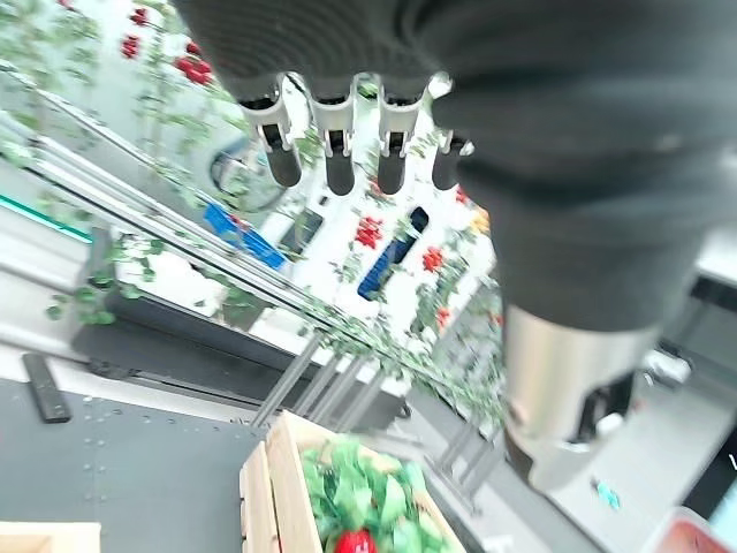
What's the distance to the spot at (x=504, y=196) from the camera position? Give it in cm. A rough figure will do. 7 cm.
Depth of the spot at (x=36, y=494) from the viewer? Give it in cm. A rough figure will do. 43 cm.
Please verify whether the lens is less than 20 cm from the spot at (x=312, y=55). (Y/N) Y.
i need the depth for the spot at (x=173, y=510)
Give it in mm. 537 mm.
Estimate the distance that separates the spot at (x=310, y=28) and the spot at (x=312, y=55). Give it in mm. 5 mm.
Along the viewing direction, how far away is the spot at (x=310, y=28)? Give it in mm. 72 mm.
